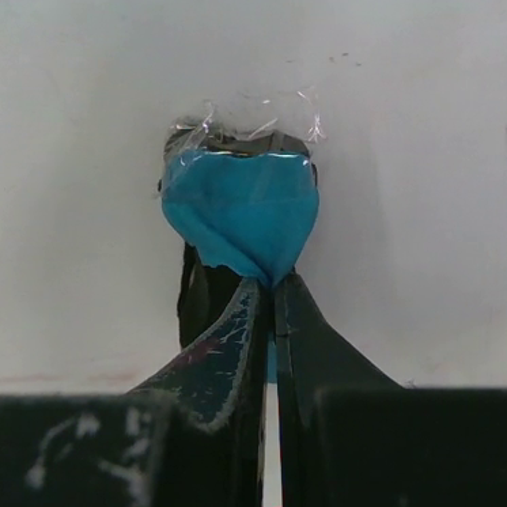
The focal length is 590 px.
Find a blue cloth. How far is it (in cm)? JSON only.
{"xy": [239, 201], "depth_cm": 12.6}
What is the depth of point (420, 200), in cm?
16.9
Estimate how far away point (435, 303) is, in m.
0.194
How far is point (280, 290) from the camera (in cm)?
12.8
